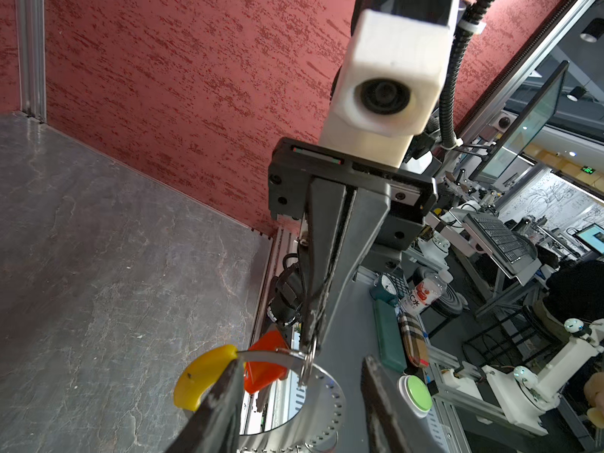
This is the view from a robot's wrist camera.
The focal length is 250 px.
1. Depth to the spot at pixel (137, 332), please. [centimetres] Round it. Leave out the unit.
44
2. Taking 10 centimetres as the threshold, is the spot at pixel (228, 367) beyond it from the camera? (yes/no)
No.
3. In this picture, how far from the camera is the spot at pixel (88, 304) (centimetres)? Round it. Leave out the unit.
43
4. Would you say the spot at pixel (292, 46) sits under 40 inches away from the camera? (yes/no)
Yes.
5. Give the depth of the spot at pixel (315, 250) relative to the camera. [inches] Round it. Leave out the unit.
5
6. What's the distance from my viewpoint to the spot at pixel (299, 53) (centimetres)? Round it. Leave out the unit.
60
